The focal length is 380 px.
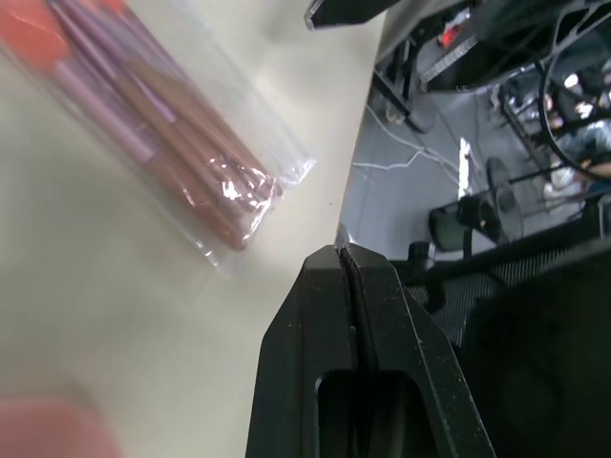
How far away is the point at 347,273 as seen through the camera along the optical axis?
0.08m

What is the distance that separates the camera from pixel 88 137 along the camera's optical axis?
0.420ft

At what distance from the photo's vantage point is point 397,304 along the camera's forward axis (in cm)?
6.7

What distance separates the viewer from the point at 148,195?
0.451 ft

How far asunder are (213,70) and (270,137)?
4.0 centimetres

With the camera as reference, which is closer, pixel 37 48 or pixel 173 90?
pixel 37 48

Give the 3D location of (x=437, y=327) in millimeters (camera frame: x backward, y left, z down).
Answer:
(-65, -23, 18)

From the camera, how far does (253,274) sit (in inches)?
6.28

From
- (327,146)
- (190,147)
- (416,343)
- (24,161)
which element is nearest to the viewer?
(416,343)

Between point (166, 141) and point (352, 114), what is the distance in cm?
13.6

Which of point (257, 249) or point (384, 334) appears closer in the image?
point (384, 334)

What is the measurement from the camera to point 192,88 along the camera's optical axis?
16.2cm

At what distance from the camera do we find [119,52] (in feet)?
0.46

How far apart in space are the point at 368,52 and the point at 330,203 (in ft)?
0.47

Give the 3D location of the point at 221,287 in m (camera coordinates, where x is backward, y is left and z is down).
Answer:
(-0.148, 0.033, 0.024)

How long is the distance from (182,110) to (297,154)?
65mm

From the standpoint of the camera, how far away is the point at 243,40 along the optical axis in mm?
193

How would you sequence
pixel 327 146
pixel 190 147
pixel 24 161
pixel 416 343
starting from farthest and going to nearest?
pixel 327 146 > pixel 190 147 > pixel 24 161 > pixel 416 343

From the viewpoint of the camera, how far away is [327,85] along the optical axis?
0.23 metres

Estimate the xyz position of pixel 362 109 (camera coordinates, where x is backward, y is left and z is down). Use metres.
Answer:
(-0.253, -0.039, -0.079)

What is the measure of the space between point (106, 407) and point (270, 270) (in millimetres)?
79

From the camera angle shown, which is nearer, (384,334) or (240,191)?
(384,334)
